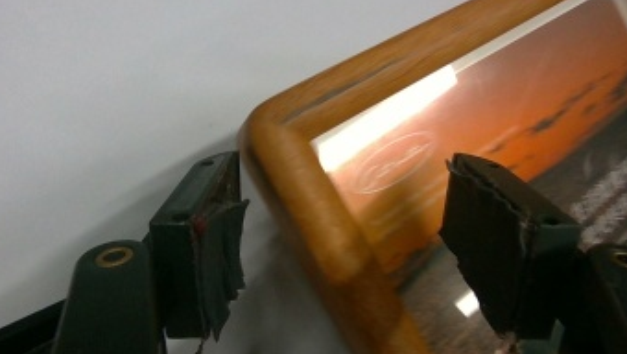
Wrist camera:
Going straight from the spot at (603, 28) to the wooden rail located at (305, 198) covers 0.14 m.
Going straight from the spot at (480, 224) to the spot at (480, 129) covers 0.04 m.
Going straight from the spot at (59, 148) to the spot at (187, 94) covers 0.05 m.
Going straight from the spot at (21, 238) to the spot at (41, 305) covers 0.02 m.
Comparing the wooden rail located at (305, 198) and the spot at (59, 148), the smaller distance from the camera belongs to the wooden rail located at (305, 198).
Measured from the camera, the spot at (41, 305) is 0.11 m away.
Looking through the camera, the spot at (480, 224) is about 0.09 m away.
